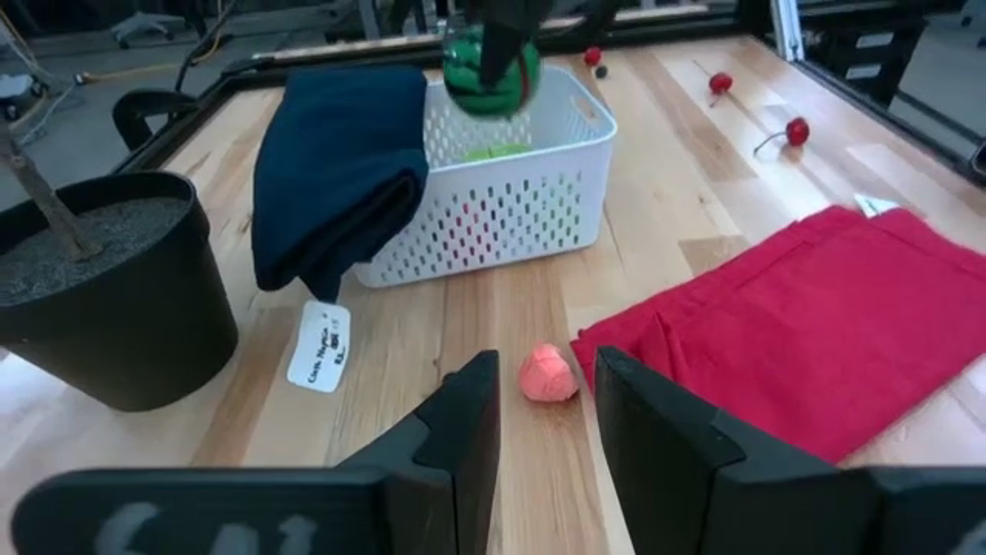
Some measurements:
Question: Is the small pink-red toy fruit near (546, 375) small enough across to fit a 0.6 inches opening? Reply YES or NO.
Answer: NO

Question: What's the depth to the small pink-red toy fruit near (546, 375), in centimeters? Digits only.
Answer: 25.5

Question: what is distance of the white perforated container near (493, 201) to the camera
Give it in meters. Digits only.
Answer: 0.305

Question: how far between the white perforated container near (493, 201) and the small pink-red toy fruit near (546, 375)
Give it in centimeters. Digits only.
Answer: 11.2

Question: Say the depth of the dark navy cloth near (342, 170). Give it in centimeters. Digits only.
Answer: 28.0

